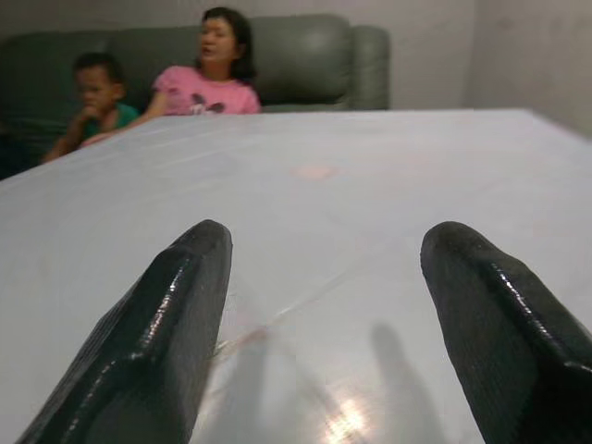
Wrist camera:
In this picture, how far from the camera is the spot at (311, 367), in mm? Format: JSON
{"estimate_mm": 173}

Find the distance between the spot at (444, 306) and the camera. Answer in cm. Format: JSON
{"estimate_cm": 8.9}

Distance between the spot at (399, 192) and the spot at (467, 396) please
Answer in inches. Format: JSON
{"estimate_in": 11.5}

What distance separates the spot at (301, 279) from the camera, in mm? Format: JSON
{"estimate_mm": 235}

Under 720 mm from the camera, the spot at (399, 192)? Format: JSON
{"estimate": true}

